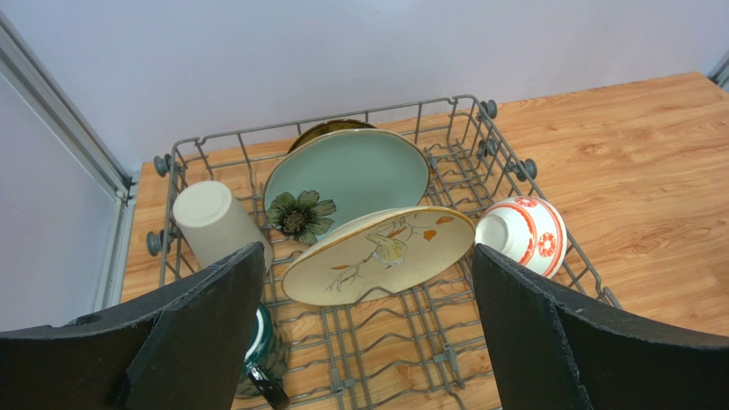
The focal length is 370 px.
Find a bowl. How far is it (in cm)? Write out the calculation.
Pixel: (520, 228)
Edge pixels: (487, 210), (566, 249)
Size in pixels = sqrt((566 - 487)^2 + (249 - 210)^2) = 88 px
Actual size: about 9.4 cm
Depth = focal length * actual size / size in pixels = 370 * 9.4 / 88 = 39.5 cm
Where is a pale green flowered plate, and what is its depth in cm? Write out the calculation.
Pixel: (353, 174)
Edge pixels: (265, 209), (420, 151)
Size in pixels = sqrt((420 - 265)^2 + (209 - 151)^2) = 165 px
Actual size: about 18.8 cm
Depth = focal length * actual size / size in pixels = 370 * 18.8 / 165 = 42.2 cm
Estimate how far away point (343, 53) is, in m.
0.549
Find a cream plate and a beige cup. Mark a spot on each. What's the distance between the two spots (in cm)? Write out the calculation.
Cream plate: pixel (393, 246), depth: about 39.1 cm
Beige cup: pixel (218, 228), depth: about 37.7 cm
Offset in the image plane: about 18.1 cm
Depth offset = 39.1 - 37.7 = 1.4 cm
Straight-line distance = sqrt(offset in the image plane^2 + depth offset^2) = sqrt(18.1^2 + 1.4^2) = 18.2 cm
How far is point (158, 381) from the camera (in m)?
0.073
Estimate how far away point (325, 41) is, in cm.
52.8
